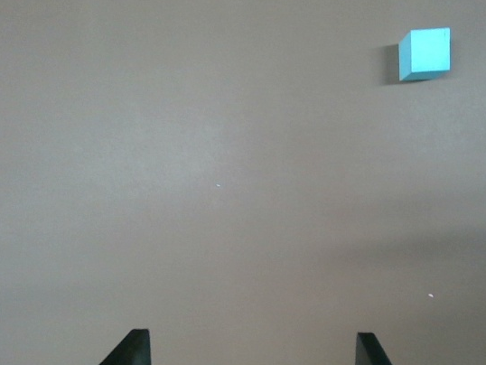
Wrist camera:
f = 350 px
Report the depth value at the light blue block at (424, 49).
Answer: That's 534 mm.
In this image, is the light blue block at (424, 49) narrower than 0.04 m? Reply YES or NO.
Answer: NO
